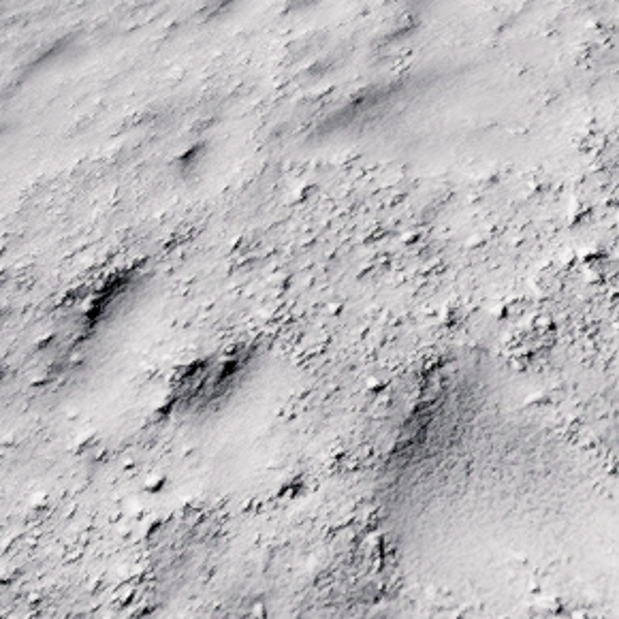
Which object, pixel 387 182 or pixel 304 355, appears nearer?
pixel 304 355

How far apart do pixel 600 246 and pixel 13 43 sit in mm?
6689

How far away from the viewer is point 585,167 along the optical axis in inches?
168

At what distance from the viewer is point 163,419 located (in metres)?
3.84

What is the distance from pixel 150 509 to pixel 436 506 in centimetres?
133

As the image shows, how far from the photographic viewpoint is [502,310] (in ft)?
12.5

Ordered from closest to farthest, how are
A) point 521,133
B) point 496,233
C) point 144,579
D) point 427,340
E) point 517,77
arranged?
point 144,579, point 427,340, point 496,233, point 521,133, point 517,77

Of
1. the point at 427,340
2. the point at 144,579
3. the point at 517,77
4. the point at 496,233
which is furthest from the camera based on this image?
the point at 517,77

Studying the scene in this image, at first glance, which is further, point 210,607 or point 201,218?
point 201,218

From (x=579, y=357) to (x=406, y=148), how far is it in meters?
1.79

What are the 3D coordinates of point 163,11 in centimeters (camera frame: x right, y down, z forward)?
(-158, -328, 696)

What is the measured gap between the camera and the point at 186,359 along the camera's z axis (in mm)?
4053

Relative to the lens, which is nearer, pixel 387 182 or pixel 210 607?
pixel 210 607

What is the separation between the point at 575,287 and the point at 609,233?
40cm

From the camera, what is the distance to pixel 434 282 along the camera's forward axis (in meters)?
4.00

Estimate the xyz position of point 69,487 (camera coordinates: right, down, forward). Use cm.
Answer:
(-129, 93, 371)

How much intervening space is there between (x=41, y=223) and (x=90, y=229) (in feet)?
1.62

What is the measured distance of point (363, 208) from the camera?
4.47 meters

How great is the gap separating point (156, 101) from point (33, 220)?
63.9 inches

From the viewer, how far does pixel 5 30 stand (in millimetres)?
7679

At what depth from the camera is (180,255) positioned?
15.1 feet

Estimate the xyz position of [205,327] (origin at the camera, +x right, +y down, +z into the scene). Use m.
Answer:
(-0.63, 0.09, 4.16)

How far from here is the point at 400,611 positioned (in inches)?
122
